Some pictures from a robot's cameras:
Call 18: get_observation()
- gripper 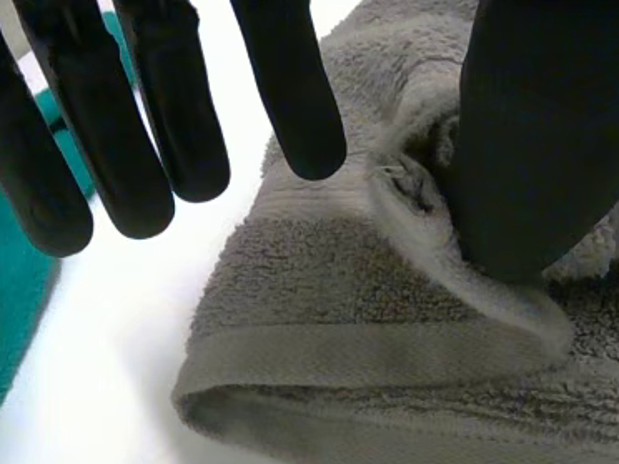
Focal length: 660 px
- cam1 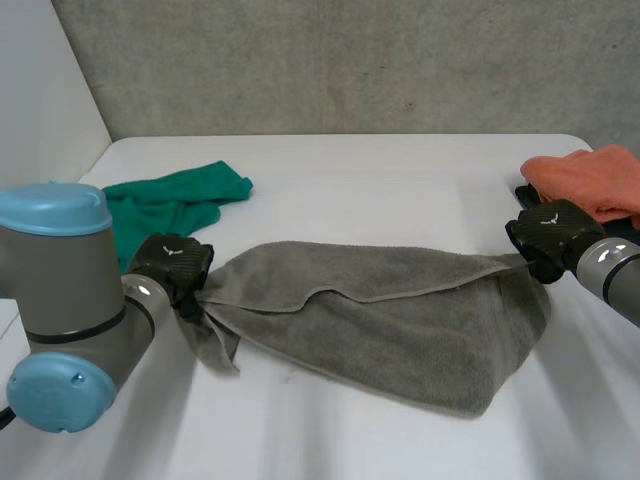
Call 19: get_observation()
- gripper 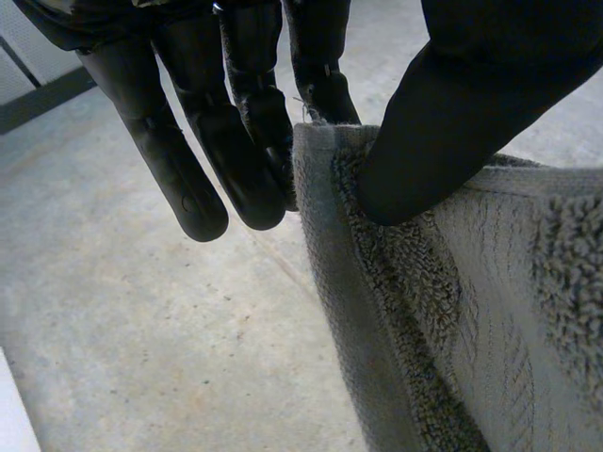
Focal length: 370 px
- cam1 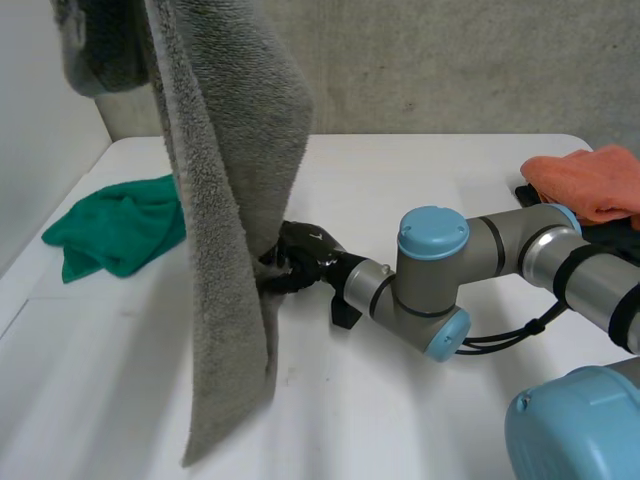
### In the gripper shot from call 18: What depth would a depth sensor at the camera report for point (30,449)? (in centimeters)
Roughly 22.9 centimetres

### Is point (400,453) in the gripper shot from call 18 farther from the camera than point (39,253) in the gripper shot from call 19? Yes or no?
No

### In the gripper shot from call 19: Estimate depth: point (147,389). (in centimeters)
Roughly 69.2 centimetres

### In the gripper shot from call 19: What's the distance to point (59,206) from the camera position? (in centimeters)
Roughly 91.4 centimetres

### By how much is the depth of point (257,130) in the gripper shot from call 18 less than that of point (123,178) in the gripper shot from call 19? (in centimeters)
64.6 centimetres

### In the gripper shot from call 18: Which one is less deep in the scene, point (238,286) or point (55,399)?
Point (238,286)

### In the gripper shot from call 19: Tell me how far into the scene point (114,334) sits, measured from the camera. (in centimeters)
Roughly 74.6 centimetres

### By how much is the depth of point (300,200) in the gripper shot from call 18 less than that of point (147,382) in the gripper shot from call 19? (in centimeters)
47.6 centimetres

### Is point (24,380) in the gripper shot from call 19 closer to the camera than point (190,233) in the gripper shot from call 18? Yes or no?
No

